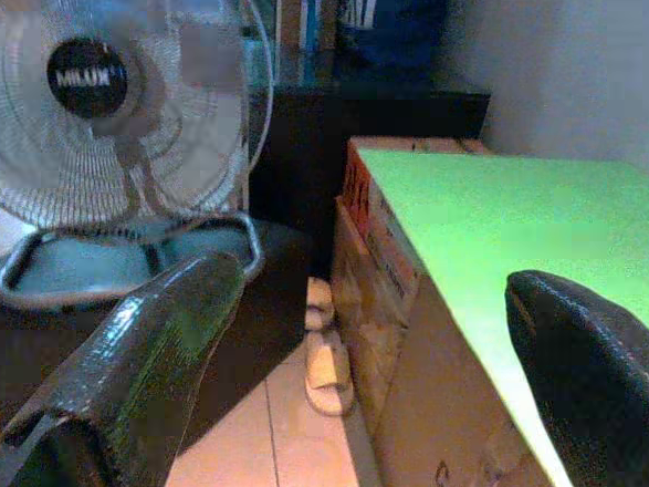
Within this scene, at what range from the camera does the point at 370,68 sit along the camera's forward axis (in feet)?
3.416

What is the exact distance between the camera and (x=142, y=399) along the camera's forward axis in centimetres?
6.5

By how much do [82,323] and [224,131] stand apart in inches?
13.29

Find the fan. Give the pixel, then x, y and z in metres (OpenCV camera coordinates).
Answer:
[93, 99], at (-0.276, -0.173, 0.543)

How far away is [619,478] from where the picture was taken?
0.065 metres

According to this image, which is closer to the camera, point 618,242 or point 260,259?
point 618,242

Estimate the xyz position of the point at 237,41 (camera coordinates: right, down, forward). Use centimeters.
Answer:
(-11.4, -26.5, 59.5)

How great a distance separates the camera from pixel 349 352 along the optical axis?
0.942m

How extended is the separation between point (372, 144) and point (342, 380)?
0.474 meters

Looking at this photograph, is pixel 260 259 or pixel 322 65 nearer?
pixel 260 259

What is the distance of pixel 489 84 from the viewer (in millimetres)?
986

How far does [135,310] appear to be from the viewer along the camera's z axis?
0.242ft

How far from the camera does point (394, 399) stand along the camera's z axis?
69.2 centimetres

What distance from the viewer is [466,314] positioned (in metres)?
0.352

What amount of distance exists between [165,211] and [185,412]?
0.676m

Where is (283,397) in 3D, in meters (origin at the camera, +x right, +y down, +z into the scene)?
(-0.081, 0.310, 0.911)

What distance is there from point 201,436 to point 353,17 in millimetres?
985

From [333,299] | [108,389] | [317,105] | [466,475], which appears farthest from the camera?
[333,299]
